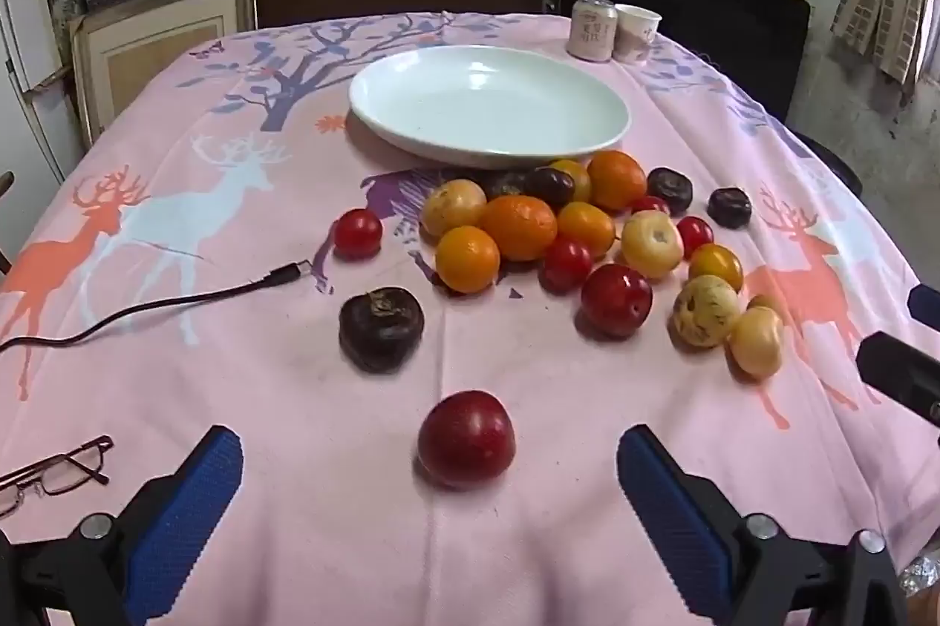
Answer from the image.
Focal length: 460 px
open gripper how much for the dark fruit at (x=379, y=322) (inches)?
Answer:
approximately 1.6 in
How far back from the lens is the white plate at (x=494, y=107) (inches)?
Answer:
approximately 16.2 in
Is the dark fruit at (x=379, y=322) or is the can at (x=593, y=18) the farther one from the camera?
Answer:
the can
